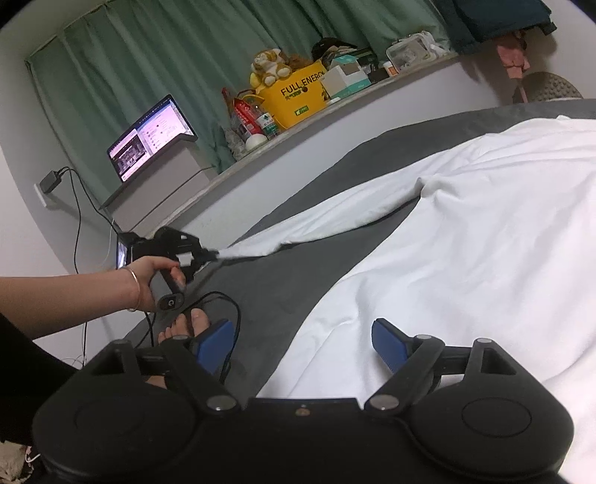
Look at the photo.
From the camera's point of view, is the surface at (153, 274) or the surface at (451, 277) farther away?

surface at (153, 274)

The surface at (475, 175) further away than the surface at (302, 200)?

Nope

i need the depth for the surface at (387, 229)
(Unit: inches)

11.7

